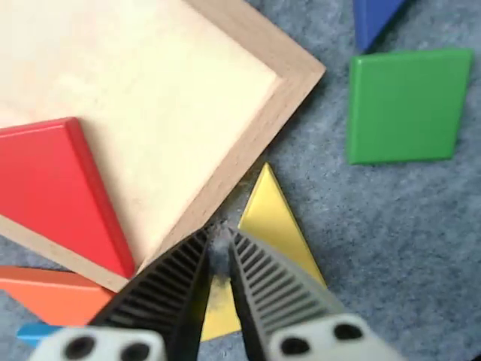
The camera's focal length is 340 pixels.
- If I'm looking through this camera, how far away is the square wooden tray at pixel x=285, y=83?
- 107 millimeters
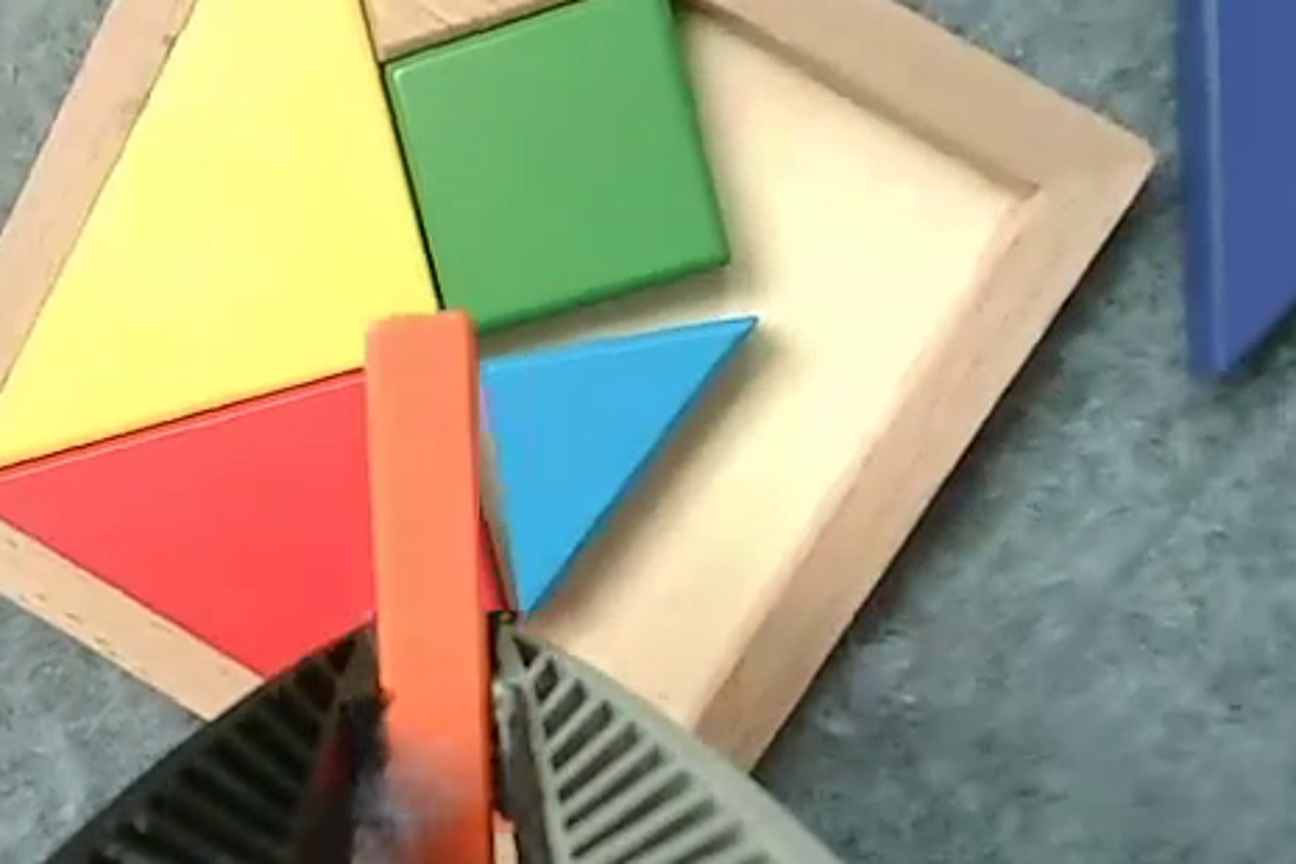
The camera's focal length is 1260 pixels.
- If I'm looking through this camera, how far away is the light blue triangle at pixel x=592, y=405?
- 156 millimeters
